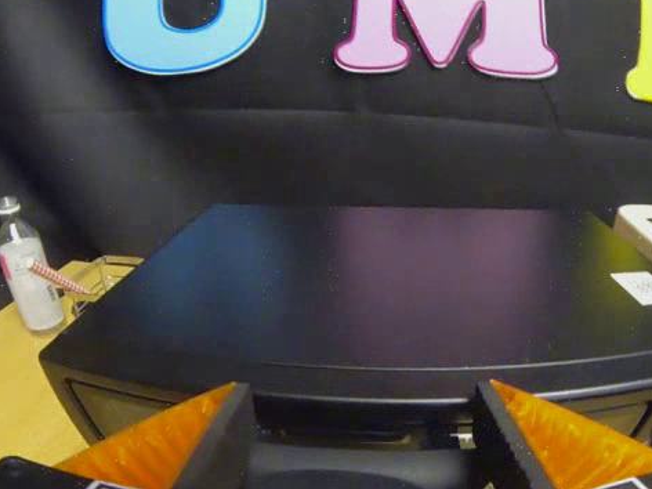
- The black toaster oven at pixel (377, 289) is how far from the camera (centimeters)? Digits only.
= 22
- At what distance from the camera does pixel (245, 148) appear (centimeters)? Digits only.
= 68
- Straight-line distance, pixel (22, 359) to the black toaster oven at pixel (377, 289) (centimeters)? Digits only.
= 43
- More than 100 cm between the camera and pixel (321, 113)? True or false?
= false
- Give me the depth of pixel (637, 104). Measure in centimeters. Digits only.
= 62
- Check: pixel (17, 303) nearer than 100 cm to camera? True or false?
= true
